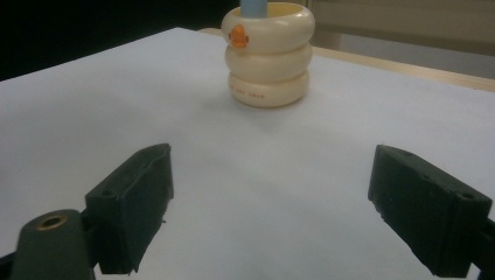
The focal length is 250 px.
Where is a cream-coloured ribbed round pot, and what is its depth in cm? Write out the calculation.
Pixel: (269, 51)
Opposite edges: (225, 54), (311, 54)
Span in pixels = 311 - 225 = 86 px
Actual span ≈ 9.7 cm
Depth = focal length * actual span / span in pixels = 250 * 9.7 / 86 = 28.2 cm
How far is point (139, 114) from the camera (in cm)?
31.2
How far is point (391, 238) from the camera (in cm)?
17.2
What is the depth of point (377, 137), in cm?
25.6
